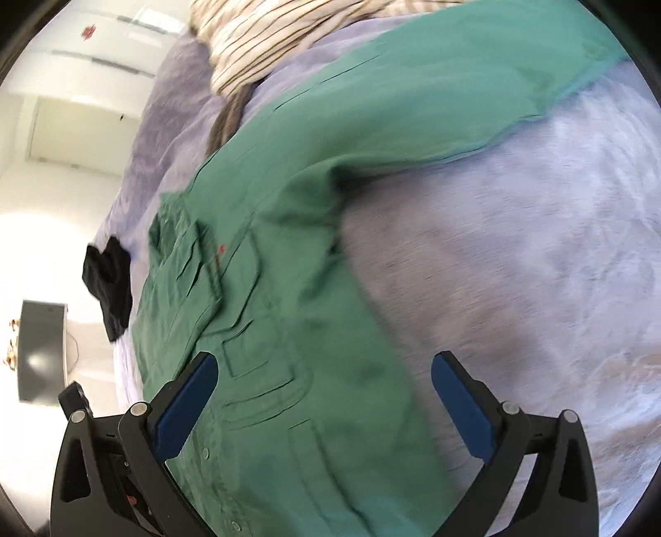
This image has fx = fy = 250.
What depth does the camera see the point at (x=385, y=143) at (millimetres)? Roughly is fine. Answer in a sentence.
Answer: From where the picture was taken, the point at (x=385, y=143) is about 159 mm away.
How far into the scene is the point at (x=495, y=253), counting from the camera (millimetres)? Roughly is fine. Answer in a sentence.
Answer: The estimated depth of the point at (x=495, y=253) from the camera is 116 mm.
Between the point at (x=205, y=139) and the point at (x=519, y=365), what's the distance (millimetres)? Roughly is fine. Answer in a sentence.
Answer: The real-world distance between the point at (x=205, y=139) and the point at (x=519, y=365) is approximately 492 mm.
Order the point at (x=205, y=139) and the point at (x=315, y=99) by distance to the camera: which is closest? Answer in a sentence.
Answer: Comparing the point at (x=205, y=139) with the point at (x=315, y=99), the nearer to the camera is the point at (x=315, y=99).
